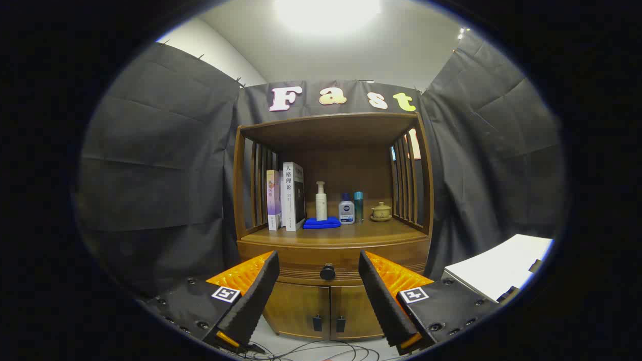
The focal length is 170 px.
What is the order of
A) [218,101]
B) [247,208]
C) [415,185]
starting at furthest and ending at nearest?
[218,101] > [247,208] > [415,185]

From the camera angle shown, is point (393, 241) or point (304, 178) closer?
point (393, 241)

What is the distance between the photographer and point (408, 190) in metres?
0.517

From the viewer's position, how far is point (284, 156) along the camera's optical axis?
796 mm

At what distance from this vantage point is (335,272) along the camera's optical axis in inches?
14.01

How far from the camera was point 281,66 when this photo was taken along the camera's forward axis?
258.7 cm

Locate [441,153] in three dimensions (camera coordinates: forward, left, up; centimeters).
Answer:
(110.1, -98.9, 26.7)

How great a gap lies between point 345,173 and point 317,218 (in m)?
0.269

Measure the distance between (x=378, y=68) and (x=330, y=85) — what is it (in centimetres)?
171.6

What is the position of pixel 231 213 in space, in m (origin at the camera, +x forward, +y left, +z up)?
(0.898, 0.551, -0.227)

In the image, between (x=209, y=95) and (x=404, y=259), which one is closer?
(x=404, y=259)

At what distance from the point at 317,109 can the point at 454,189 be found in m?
1.355

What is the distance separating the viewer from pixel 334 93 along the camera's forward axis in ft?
4.789

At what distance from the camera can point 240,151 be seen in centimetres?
46.9

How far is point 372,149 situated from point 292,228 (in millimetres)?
538

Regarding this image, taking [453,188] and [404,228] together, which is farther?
[453,188]

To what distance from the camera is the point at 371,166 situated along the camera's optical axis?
2.448 feet

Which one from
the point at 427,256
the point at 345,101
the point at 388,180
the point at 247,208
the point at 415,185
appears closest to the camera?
the point at 427,256

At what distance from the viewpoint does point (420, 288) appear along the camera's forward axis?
61 millimetres

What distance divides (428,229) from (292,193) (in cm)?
43.9

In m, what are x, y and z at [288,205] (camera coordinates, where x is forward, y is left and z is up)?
(0.550, 0.109, -0.095)

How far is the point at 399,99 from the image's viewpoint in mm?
1512

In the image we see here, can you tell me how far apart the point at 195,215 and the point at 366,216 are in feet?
3.012
